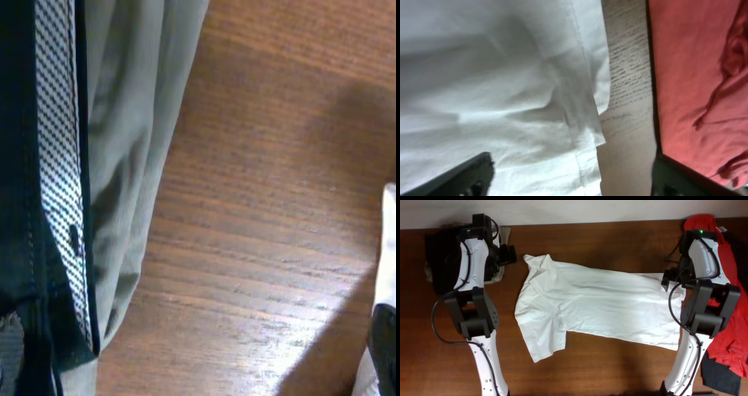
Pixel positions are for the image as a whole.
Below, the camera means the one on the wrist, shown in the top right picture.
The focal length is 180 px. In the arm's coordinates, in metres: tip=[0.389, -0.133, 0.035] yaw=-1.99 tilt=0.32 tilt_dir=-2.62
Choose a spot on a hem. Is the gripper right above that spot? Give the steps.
Hem: pixel (585, 125)
Spot straight below the gripper: (557, 113)
Offset right in the picture ≈ 0.021 m
Offset up in the picture ≈ -0.018 m
Picture right, in the arm's axes = (cos(yaw), sin(yaw)) = (cos(-1.99), sin(-1.99)) = (-0.407, -0.913)
Picture up, in the arm's axes = (-sin(yaw), cos(yaw)) = (0.913, -0.407)
Move = offset right * picture right + offset up * picture up = 0.021 * (-0.407, -0.913) + (-0.018) * (0.913, -0.407) = (-0.025, -0.012) m
Goal = tip + move = (0.389, -0.133) + (-0.025, -0.012) = (0.364, -0.145) m
Length of the move = sqrt((-0.025)^2 + (-0.012)^2) = 0.028 m
Lined up (within 0.02 m)? 0.028 >= 0.02, so no
